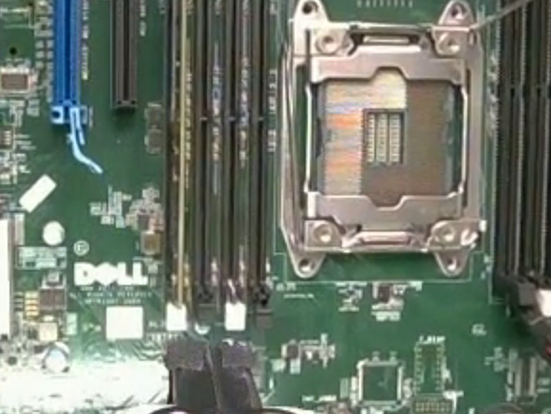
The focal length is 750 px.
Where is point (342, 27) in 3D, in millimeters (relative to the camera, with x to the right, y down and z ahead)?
(24, -65, 273)

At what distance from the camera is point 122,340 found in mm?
273

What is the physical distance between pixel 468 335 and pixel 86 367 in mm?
145

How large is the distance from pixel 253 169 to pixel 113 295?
68 millimetres

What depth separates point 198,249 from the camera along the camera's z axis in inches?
10.71

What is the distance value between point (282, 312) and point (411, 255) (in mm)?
53

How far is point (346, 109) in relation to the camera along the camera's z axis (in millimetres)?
278

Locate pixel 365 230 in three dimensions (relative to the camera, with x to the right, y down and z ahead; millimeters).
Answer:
(32, 8, 283)

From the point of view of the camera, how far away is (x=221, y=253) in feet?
0.900

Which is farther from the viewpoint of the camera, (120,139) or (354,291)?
(354,291)

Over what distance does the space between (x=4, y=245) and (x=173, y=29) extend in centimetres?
9.7

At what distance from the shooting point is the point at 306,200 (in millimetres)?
278

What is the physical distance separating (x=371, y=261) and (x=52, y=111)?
0.427ft

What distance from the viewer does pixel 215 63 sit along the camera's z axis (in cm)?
26.6

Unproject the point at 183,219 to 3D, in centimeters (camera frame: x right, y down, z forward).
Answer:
(-3.3, 0.4, 26.9)

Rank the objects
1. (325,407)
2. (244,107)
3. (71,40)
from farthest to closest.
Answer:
(325,407), (244,107), (71,40)

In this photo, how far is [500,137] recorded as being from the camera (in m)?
0.294

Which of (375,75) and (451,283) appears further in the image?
(451,283)

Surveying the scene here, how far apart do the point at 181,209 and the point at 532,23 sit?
5.81 inches

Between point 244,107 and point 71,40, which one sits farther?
point 244,107

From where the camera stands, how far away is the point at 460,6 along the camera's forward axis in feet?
0.937

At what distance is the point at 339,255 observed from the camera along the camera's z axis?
0.287 m

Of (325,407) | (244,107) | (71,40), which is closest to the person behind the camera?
(71,40)
